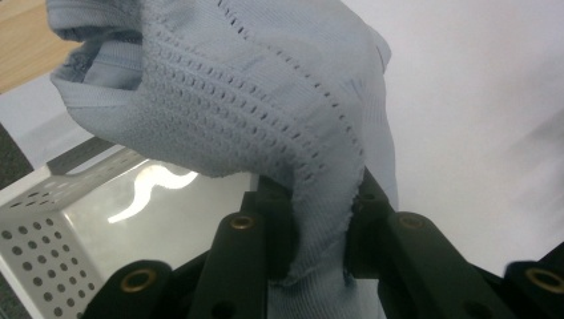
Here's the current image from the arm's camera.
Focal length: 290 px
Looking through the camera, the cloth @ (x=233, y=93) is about 7.8 cm away.
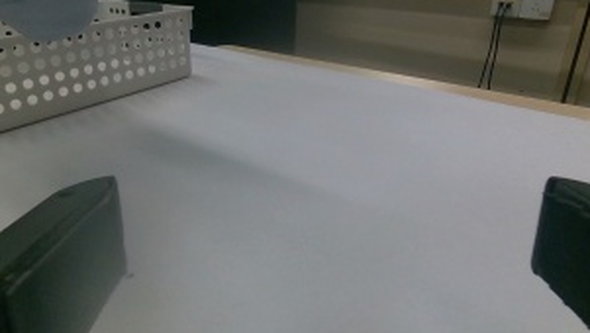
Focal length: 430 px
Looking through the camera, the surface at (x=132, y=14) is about 57.9 cm away.
